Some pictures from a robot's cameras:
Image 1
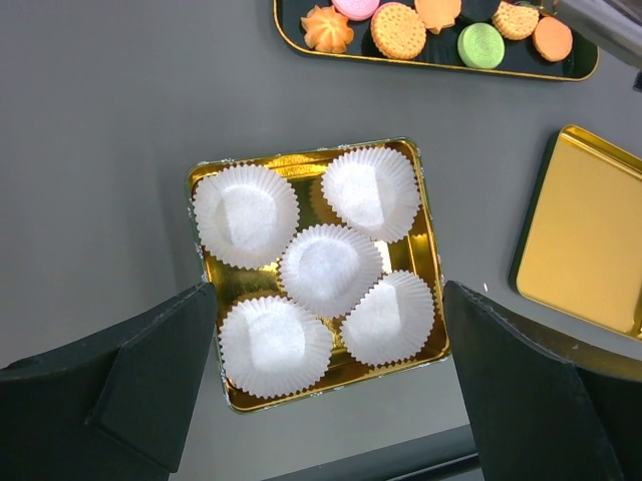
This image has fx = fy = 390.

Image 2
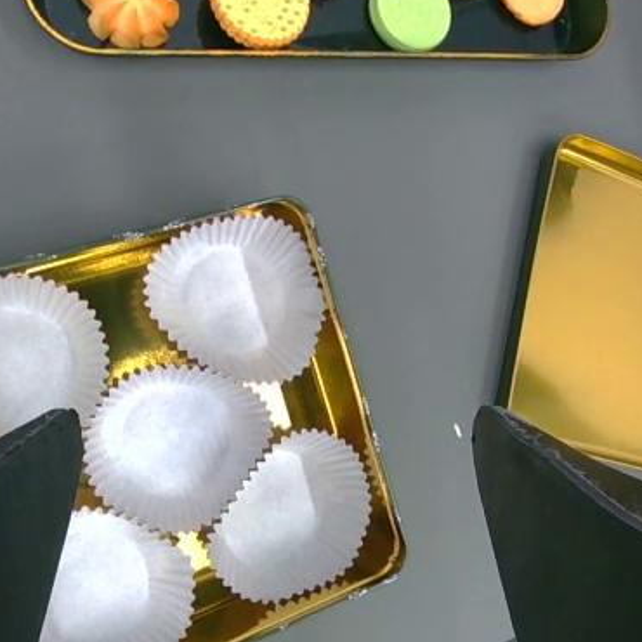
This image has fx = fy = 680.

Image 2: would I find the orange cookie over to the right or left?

left

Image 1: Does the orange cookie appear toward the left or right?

right

